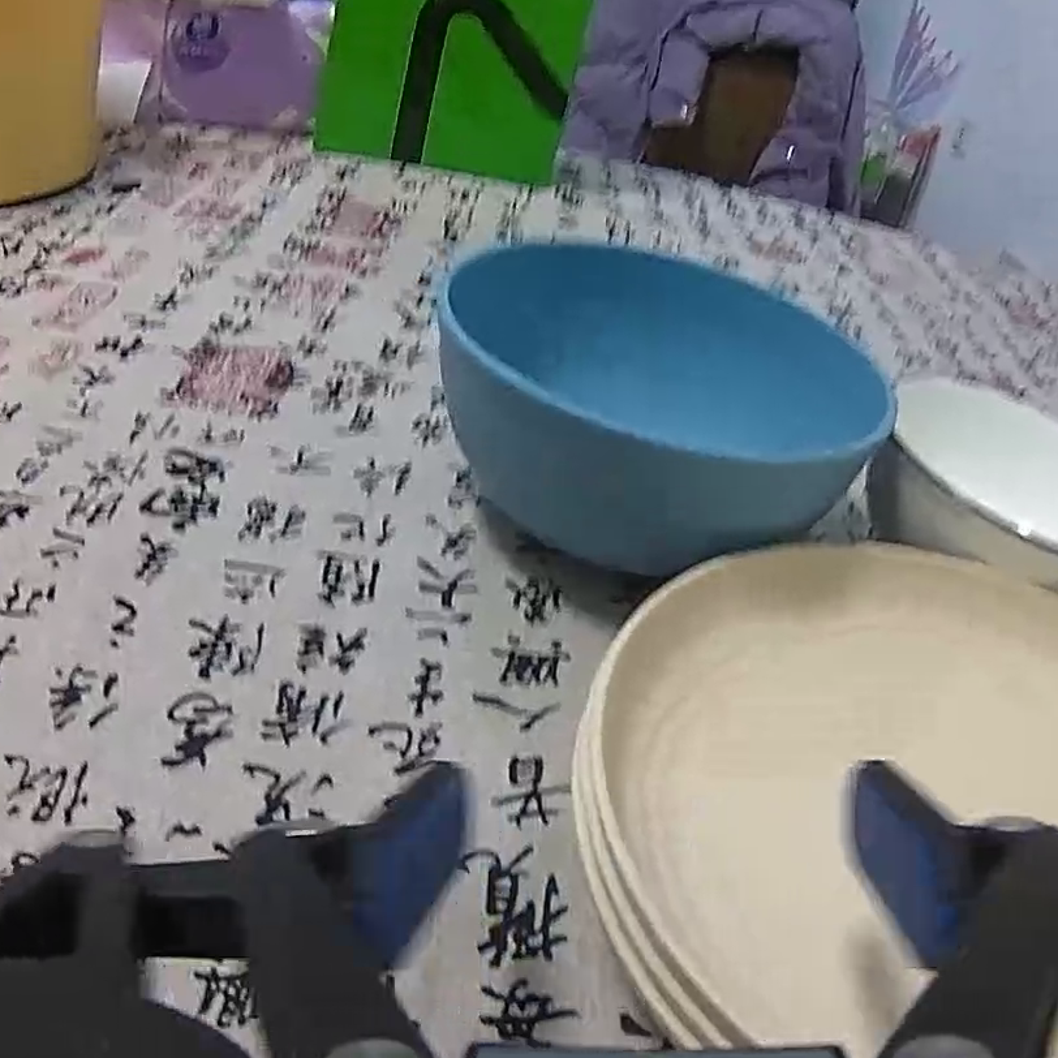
**Were the photo reflected across its vertical midline, where would the large cream plate @ x=770, y=671 end up, left or right?**
Left

**Suppose the large cream plate @ x=770, y=671 gets flicked horizontally so it crosses the whole picture before leaving. Does it go right or left?**
Left

